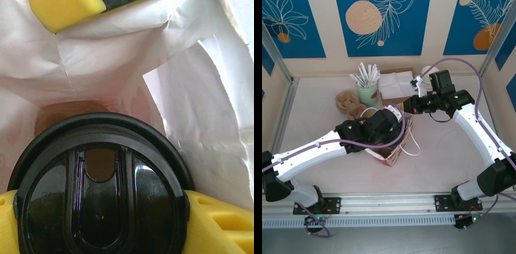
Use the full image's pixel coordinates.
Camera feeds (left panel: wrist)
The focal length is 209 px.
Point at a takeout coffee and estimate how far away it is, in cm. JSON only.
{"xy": [100, 180], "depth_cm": 8.6}
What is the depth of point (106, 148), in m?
0.087
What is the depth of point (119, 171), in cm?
8.6
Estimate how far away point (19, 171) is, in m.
0.094
